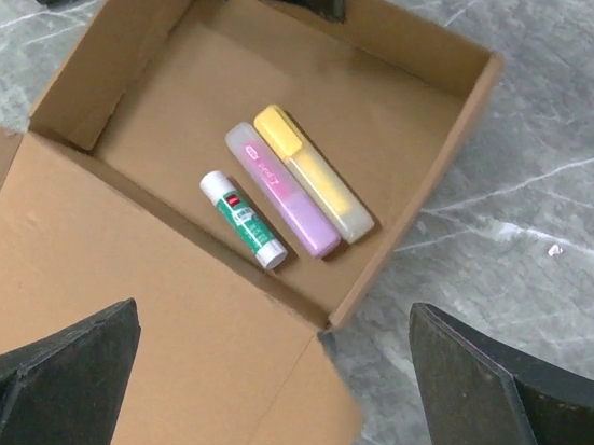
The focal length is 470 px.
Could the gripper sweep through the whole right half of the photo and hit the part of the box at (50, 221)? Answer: No
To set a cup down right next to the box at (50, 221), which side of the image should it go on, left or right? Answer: Left
